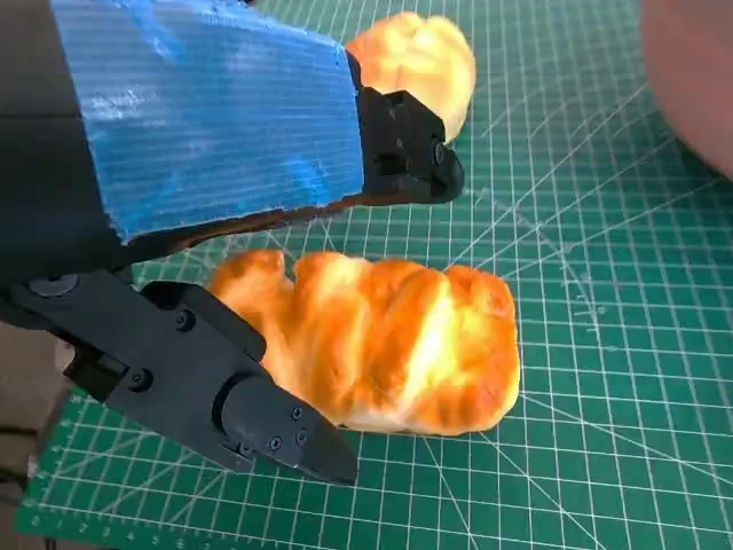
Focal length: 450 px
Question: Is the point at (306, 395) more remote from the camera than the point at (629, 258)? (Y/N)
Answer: N.

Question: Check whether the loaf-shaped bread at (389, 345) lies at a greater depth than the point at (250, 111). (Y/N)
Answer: Y.

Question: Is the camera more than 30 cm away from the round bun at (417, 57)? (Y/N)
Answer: N.

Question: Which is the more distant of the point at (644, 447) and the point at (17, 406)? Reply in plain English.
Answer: Between the point at (644, 447) and the point at (17, 406), the one lying at greater depth is the point at (17, 406).

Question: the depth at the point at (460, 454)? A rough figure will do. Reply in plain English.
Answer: The camera is separated from the point at (460, 454) by 16 cm.

